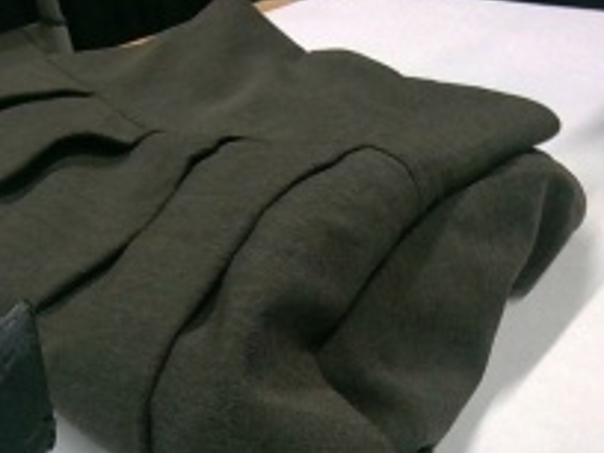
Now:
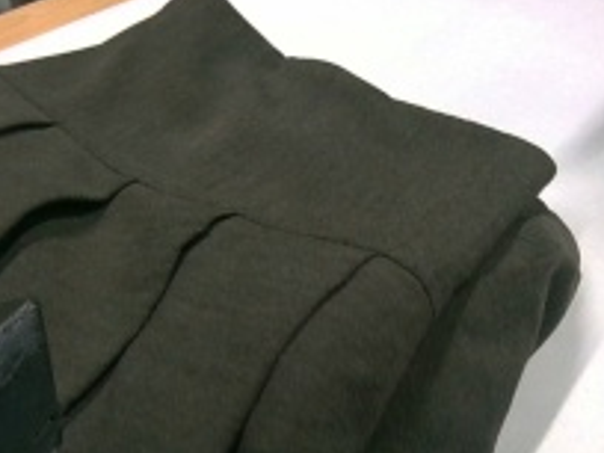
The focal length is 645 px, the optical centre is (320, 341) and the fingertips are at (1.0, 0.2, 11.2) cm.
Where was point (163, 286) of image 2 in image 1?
[172, 189]
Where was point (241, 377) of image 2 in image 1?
[228, 229]
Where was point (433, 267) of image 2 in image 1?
[420, 158]
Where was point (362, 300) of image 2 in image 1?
[347, 173]
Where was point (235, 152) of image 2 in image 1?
[252, 110]
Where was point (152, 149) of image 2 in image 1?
[178, 114]
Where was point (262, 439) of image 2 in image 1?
[242, 266]
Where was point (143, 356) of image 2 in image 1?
[147, 236]
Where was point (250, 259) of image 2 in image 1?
[249, 160]
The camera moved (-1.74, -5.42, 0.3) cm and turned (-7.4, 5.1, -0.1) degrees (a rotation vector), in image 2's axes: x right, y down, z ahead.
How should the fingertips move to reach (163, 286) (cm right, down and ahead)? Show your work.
Match in image 1: (172, 189)
Lens distortion: small
Without the rotation = (172, 189) rotated by (7.4, -5.1, 0.1) degrees = (103, 92)
Shift in y = 92 − 286 = -194 px
Pixels from centre = 92 − 341 = -249 px
Depth = (focal length × move down − pixels from centre × move ahead) ÷ shift = (645 × (-5.42) − (-249) × 0.3) ÷ (-194) = (-3495.9 − (-74.7)) ÷ (-194) = -3421.2 ÷ (-194) = 17.6 cm
Right of the camera = (x − centre x) × depth ÷ focal length = (163 − 320) × 17.6 ÷ 645 = -4.3 cm
Down from the camera = (y − centre y) × depth ÷ focal length = (286 − 341) × 17.6 ÷ 645 = -1.5 cm
From the fingertips = (right, down, depth) − fingertips = (-4.3, -1.5, 17.6) − (1.0, 0.2, 11.2) = (-5.3, -1.7, 6.4) cm
Between the fingers? no
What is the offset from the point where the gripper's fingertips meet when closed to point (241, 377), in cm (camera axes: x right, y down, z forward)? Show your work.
Match in image 1: (228, 229)
Lens distortion: small
Without the rotation = (228, 229) rotated by (7.4, -5.1, 0.1) degrees = (165, 138)
Shift in y = 138 − 377 = -239 px
Pixels from centre = 138 − 341 = -203 px
Depth = (focal length × move down − pixels from centre × move ahead) ÷ shift = (645 × (-5.42) − (-203) × 0.3) ÷ (-239) = (-3495.9 − (-60.9)) ÷ (-239) = -3435 ÷ (-239) = 14.4 cm
Right of the camera = (x − centre x) × depth ÷ focal length = (241 − 320) × 14.4 ÷ 645 = -1.8 cm
Down from the camera = (y − centre y) × depth ÷ focal length = (377 − 341) × 14.4 ÷ 645 = 0.8 cm
From the fingertips = (right, down, depth) − fingertips = (-1.8, 0.8, 14.4) − (1.0, 0.2, 11.2) = (-2.8, 0.6, 3.2) cm
Between the fingers? no
